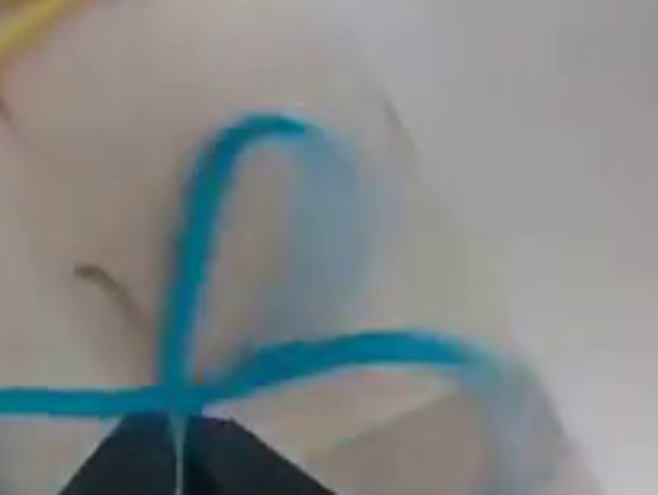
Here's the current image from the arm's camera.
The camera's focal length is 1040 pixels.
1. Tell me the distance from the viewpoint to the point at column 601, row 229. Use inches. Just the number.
4.7
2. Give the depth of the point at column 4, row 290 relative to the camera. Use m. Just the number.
0.122
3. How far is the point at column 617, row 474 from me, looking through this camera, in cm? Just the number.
12.7
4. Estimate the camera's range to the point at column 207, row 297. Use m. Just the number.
0.122
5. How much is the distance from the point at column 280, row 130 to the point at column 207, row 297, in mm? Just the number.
21
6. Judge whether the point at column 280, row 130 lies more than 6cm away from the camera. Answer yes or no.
yes
